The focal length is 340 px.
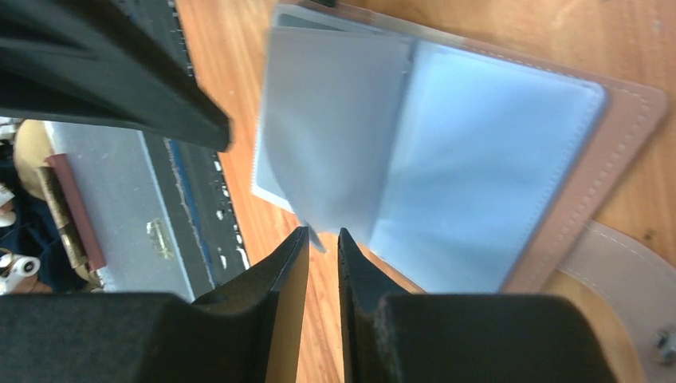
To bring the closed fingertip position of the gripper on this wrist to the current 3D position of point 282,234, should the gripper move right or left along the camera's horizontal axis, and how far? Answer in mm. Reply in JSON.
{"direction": "left", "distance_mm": 29}

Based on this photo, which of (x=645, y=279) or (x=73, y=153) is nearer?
(x=645, y=279)

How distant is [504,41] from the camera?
114mm

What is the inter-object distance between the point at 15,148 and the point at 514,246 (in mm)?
927

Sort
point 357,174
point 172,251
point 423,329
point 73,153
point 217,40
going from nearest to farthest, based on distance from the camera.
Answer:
point 423,329
point 357,174
point 217,40
point 172,251
point 73,153

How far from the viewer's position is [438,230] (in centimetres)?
13.5

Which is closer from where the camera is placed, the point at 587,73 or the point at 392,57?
the point at 587,73

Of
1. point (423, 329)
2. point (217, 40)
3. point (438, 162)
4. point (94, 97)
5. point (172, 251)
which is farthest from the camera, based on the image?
point (172, 251)

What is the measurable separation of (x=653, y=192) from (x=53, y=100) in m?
0.17

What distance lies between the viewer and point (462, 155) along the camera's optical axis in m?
0.12

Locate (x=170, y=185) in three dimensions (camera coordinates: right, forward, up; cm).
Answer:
(-15.3, 31.8, 0.4)

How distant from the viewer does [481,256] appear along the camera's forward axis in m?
0.13

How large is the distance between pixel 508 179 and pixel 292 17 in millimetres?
124

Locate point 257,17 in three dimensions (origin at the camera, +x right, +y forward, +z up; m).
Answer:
(-0.043, 0.189, 0.095)

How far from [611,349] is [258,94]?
0.657ft

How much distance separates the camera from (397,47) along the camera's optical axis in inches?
5.06

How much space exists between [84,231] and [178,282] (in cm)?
30.8

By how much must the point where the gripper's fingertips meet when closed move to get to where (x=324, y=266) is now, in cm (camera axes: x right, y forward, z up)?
(-0.1, 5.7, -2.6)

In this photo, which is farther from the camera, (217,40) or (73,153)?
(73,153)

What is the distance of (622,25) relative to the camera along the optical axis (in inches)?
3.71

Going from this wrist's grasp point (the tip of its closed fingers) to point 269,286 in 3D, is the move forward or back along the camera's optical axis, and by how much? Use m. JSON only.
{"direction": "back", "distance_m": 0.066}

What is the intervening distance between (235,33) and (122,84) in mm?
139

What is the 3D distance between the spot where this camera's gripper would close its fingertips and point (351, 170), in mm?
31

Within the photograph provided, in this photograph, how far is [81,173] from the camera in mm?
529

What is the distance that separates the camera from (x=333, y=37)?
0.449 ft

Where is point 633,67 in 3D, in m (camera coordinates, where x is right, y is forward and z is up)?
(0.083, 0.095, 0.034)

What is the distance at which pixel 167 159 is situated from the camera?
30.7 cm
